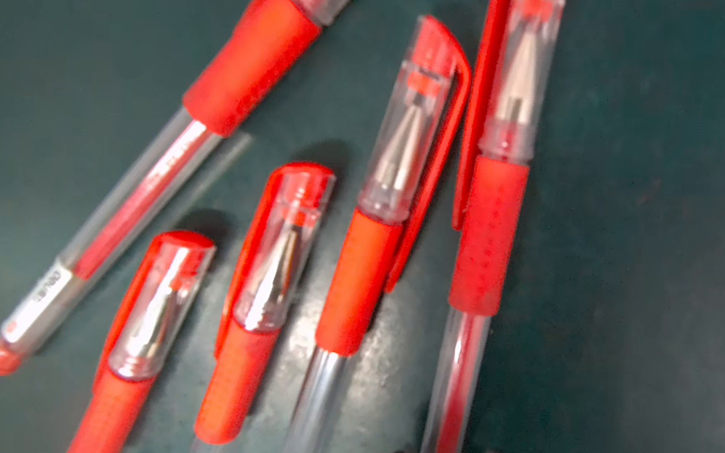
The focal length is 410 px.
Q1. How far is the surface at (210,254) from me, looking through this camera?
A1. 4.0 inches

Q2. So how far away from us is the pens @ (488,227) in this picture?
A2. 3.1 inches

Q3. Estimate the camera's range to the surface at (99,219).
A3. 4.2 inches

Q4. Checking: how far is the surface at (463,112) from my camera right now?
A4. 3.3 inches

Q5. Find the real distance, not the image one, between the surface at (24,208) and the surface at (463,112).
A5. 4.3 inches

Q6. Between the surface at (631,355) and the pens @ (488,227), what's the distance?
A6. 1.7 inches

Q7. From where this photo was taken, how far away is the surface at (224,197)?
A7. 4.1 inches

Q8. Do you think the surface at (24,208) or the surface at (631,355) is closer to the camera?
A8. the surface at (631,355)

